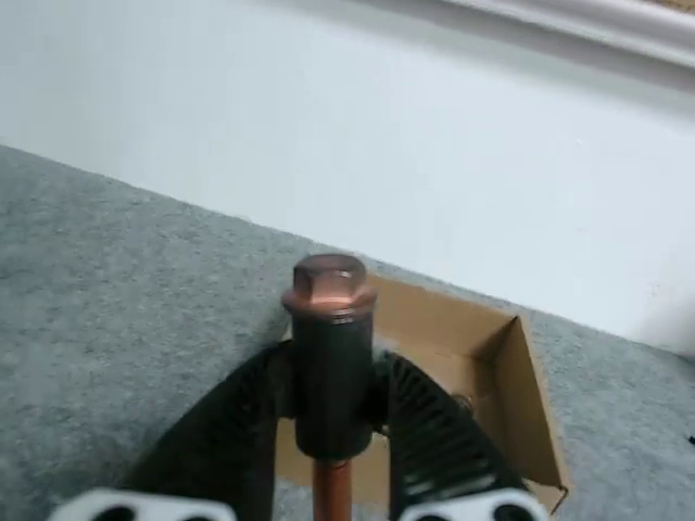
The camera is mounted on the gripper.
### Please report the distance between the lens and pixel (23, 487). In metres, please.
The camera is 0.23 m from pixel (23, 487).

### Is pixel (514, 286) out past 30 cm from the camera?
Yes

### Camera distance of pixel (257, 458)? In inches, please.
Its depth is about 3 in.

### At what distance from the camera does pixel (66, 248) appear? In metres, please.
0.40 m or so.

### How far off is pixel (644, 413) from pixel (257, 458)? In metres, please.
Close to 0.43 m.

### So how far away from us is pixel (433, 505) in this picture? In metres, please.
Around 0.08 m.

